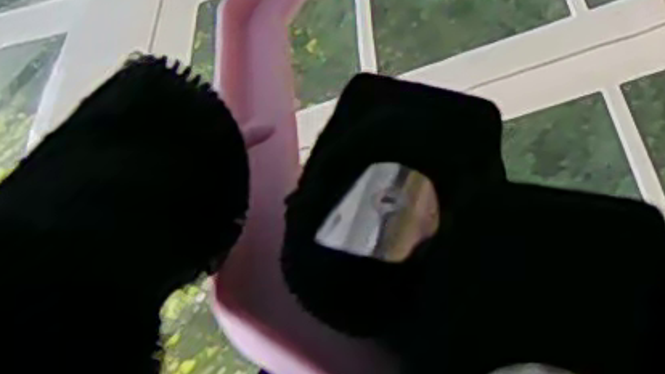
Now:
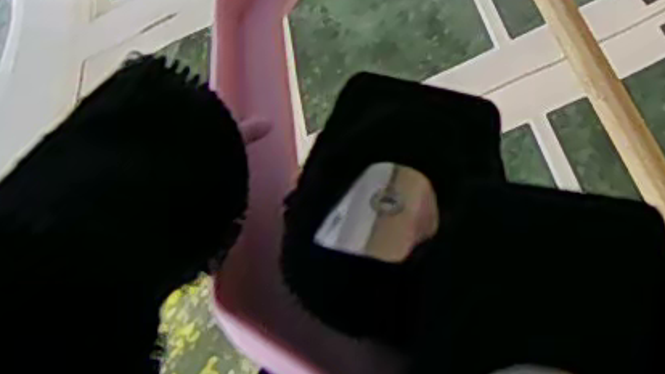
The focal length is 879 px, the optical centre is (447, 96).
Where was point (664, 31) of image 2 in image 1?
out of view
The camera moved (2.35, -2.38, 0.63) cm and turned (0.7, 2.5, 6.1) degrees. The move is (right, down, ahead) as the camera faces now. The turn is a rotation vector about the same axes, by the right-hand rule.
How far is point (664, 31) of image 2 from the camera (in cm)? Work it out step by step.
Same point in image 1: out of view, so can't triangulate
Depth by eye ≈ 62.9 cm
